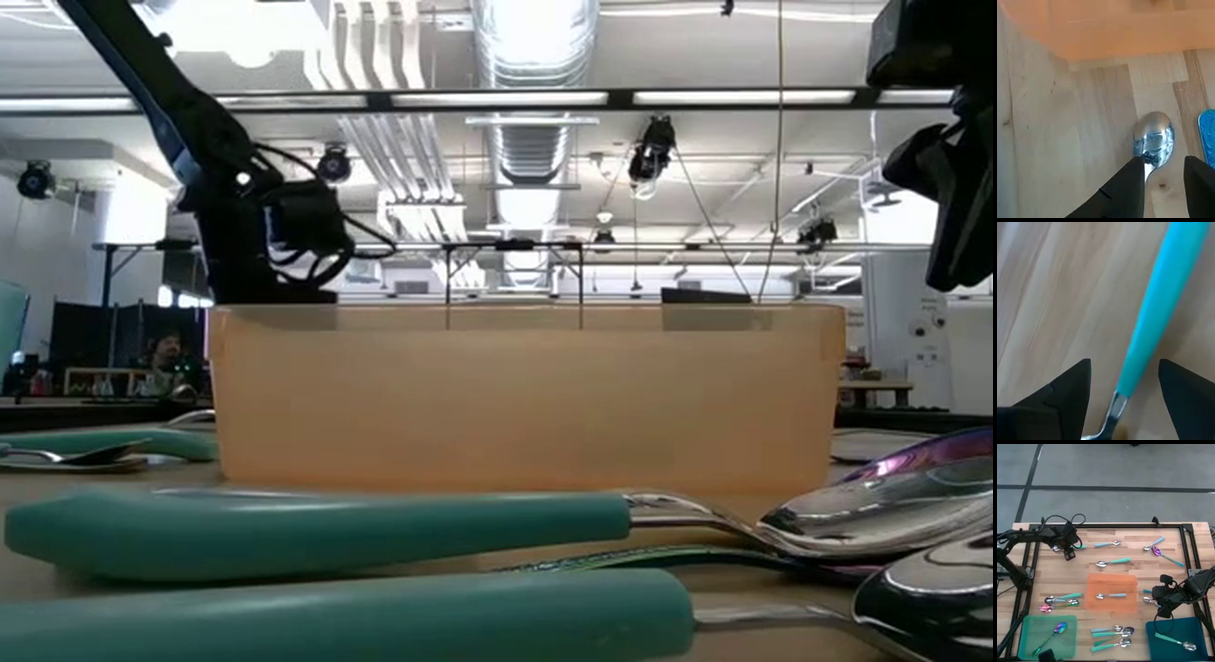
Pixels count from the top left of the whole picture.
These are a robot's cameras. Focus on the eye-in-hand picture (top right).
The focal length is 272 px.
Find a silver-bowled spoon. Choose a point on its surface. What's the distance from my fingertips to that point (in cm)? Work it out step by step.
Where the fingertips would meet: pixel (1171, 171), depth ≈ 10.9 cm
Silver-bowled spoon: pixel (1154, 136), depth ≈ 19.5 cm
Forward = object depth − fingertip depth = 19.5 − 10.9 = 8.6 cm
Right of the fingertips ≈ -0.4 cm
Down from the fingertips ≈ -1.0 cm
Total distance = √(forward² + right² + down²) = √(8.6² + (-0.4)² + (-1.0)²) = 8.7 cm
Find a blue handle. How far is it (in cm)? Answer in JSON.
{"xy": [1212, 139], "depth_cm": 19.9}
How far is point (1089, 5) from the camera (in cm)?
21.0
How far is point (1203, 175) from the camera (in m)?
0.087
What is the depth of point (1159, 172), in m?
0.196
